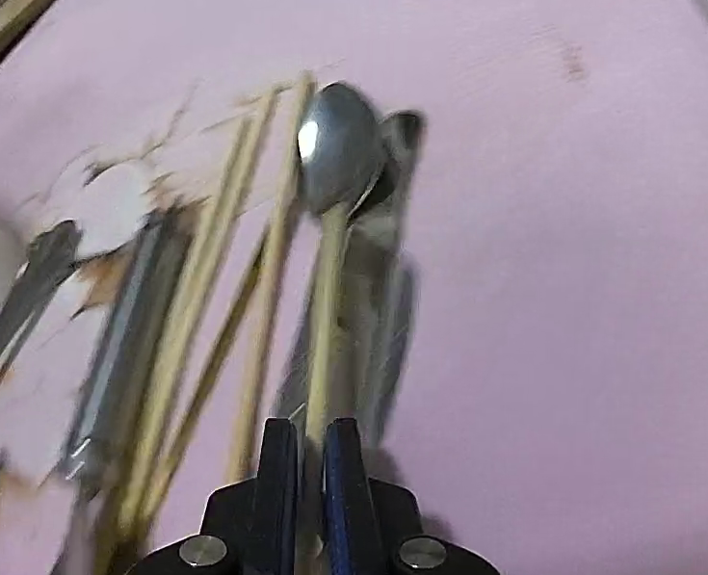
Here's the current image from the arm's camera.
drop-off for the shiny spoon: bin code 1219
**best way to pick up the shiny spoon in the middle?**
Grip it by the handle and lift slowly so it doesn't drag the items lying next to it.

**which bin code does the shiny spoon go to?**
bin code 1219

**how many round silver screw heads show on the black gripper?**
two

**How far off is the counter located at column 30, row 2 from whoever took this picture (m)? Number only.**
0.530

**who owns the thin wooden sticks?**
Can't tell from the photo, nothing in it shows who owns them.

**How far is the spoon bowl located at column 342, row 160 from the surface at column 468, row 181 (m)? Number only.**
0.041

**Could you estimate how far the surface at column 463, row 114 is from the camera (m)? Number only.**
0.205

